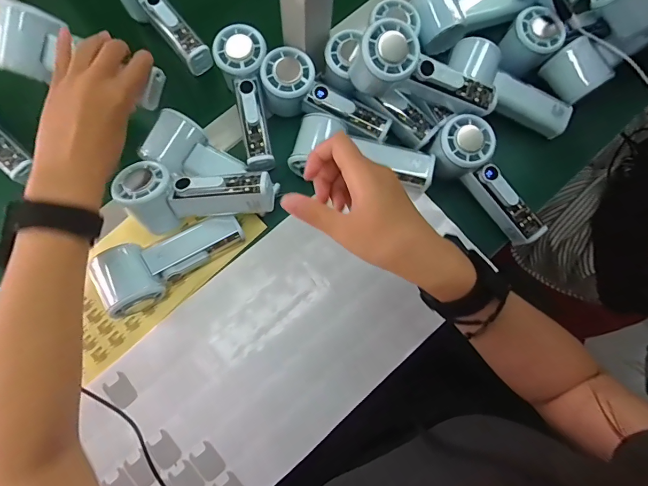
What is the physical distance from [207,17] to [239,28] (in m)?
0.239

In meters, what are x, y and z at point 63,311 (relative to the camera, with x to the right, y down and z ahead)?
(-0.202, 0.053, 0.293)

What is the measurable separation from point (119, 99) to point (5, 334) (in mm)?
200

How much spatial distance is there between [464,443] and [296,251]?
0.237m

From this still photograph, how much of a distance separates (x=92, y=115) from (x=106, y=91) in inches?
0.90

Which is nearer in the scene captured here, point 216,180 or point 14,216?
point 14,216

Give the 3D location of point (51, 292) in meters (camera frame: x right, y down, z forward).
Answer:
(-0.208, 0.038, 0.288)

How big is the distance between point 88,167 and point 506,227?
0.417 metres

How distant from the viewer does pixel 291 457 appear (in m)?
0.382

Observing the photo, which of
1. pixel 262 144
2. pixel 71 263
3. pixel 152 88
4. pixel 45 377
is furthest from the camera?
pixel 262 144

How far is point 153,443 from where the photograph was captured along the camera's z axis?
1.252 ft

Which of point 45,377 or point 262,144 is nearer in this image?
point 45,377

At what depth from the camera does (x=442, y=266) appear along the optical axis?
295 millimetres

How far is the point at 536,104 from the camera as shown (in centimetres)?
45.5

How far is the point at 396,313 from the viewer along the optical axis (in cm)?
41.5

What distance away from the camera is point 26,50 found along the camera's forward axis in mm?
346

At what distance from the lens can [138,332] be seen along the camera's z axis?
40.7cm

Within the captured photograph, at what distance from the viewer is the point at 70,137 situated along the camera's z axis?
30.5 centimetres

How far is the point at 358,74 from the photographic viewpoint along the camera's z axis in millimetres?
410

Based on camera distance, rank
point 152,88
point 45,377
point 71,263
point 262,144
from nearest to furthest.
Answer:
point 45,377 < point 71,263 < point 152,88 < point 262,144

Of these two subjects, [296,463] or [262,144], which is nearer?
[296,463]

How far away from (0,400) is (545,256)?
2.465ft

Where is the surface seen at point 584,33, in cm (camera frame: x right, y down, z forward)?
(29.9, -24.1, 45.5)
